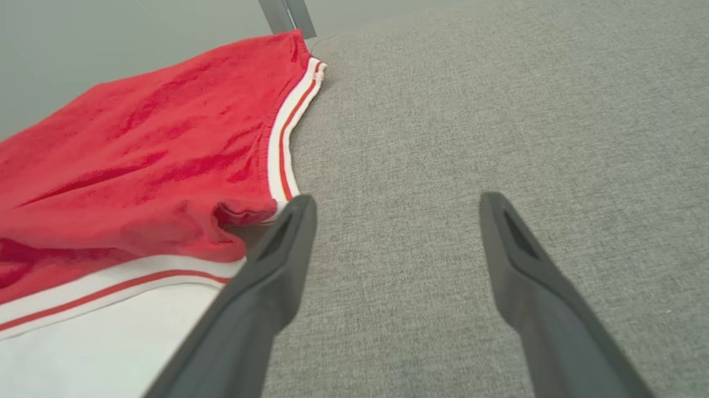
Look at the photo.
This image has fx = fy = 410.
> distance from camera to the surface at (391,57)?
31.6 cm
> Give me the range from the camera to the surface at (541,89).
23.6 cm
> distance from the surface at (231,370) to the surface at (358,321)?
10.8 cm
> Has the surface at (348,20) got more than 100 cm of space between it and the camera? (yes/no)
No
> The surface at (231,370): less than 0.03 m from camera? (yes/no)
No
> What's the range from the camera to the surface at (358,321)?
17.0 cm
